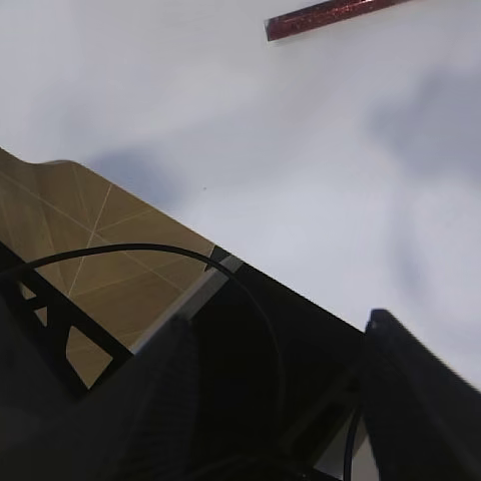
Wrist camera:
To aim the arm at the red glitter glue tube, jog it 3.7 cm to the right and 6.3 cm up.
